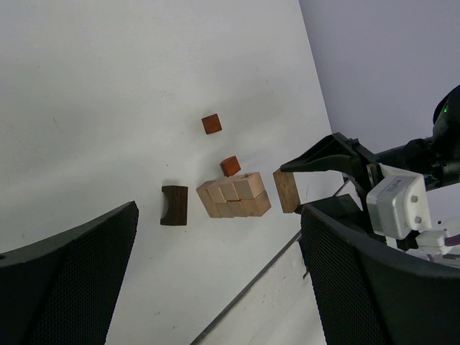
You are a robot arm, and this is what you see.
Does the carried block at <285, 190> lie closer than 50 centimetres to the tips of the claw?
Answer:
Yes.
